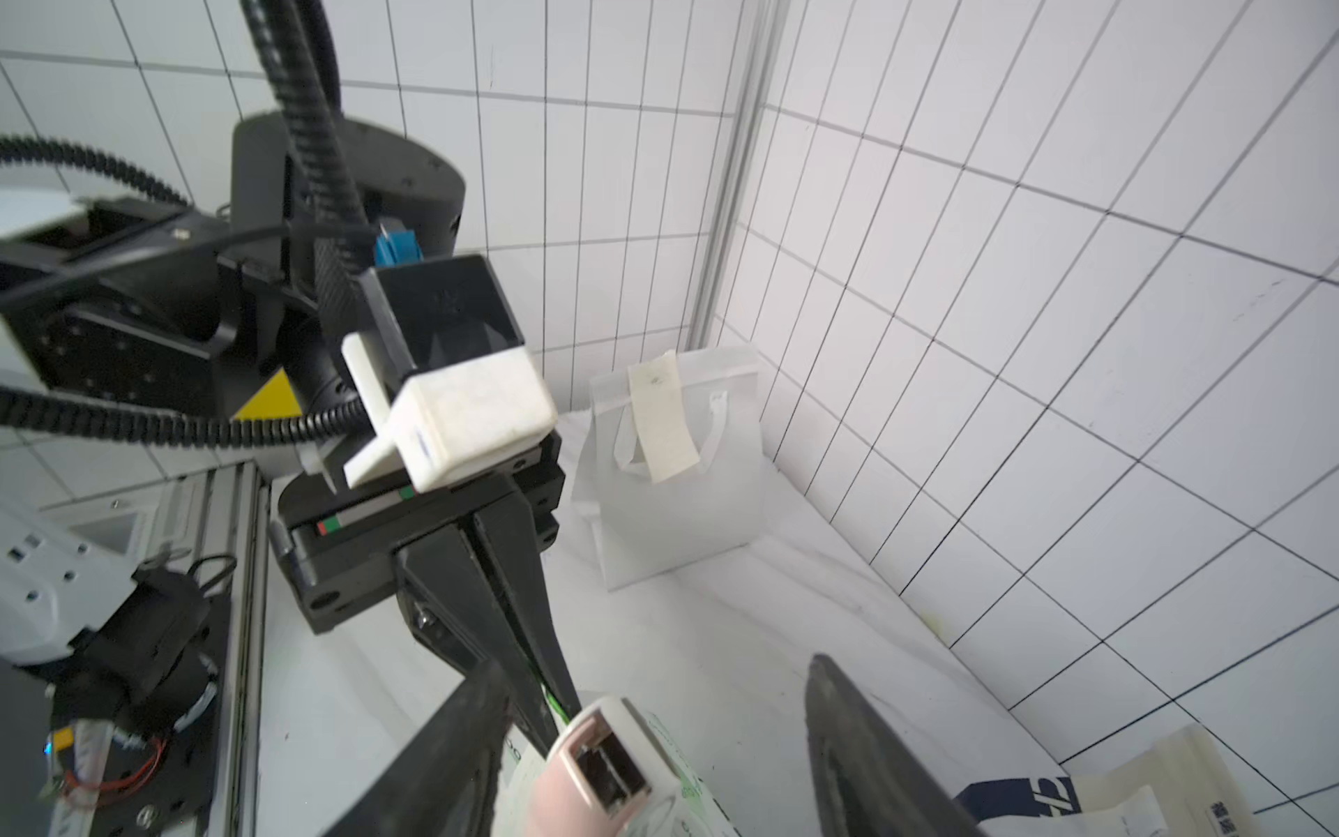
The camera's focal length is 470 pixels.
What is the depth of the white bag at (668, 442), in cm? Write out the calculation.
True size ≈ 26.1 cm
Edges: (668, 352), (670, 570)
Size in pixels = √((670 - 668)² + (570 - 352)²) = 218 px
Depth = focal length · true size / size in pixels = 470 · 26.1 / 218 = 56.3 cm
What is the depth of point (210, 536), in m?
0.552
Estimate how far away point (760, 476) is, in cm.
63.8
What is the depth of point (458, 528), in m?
0.164
